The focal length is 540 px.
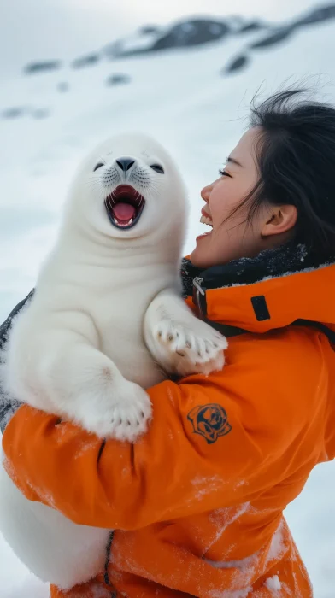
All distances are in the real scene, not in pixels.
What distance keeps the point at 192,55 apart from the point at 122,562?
13401 millimetres

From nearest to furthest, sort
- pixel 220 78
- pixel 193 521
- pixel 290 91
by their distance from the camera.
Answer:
pixel 193 521 < pixel 290 91 < pixel 220 78

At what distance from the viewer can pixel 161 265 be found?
1.69 m

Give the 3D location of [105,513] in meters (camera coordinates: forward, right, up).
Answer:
(1.14, -0.13, -0.45)

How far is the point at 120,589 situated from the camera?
1464 mm

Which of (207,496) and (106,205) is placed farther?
(106,205)

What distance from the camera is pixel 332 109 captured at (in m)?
1.46

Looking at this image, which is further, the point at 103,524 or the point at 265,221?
the point at 265,221

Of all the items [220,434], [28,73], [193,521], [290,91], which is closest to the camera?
[220,434]

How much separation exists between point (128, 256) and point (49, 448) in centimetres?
68

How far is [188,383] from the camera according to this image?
4.29 ft

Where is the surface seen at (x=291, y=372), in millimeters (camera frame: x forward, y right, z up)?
(1233, 285, -168)

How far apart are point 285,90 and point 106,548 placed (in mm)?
1417

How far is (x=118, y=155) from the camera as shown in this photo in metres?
1.68

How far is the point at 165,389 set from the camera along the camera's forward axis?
1.26 metres

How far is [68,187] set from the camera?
1.84 metres

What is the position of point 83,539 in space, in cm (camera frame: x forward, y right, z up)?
(140, -22, -63)

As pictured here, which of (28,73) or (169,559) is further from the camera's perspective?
(28,73)

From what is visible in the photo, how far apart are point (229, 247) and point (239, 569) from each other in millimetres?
865

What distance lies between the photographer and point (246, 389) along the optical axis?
119cm

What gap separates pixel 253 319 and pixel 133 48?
1437cm

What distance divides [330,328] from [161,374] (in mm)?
473

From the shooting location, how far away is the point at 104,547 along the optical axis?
1.44 metres
